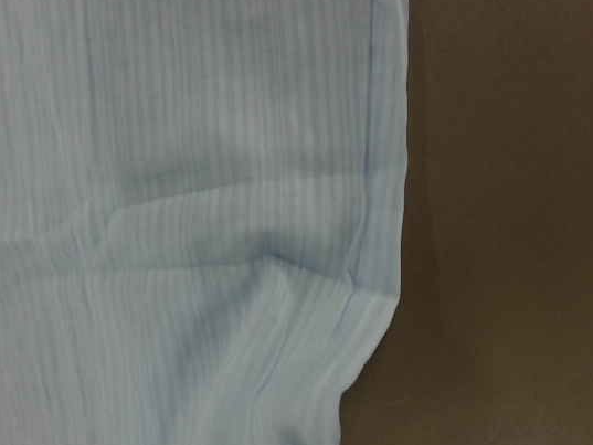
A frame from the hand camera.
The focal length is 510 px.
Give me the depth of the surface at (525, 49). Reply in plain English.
Approximately 19.2 cm.

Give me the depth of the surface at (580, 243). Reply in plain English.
Approximately 19.5 cm.

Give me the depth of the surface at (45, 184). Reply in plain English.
Approximately 22.1 cm.

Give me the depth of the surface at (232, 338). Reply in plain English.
Approximately 20.9 cm.

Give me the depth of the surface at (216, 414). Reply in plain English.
Approximately 21.1 cm.

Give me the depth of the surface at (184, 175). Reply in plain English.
Approximately 21.1 cm.

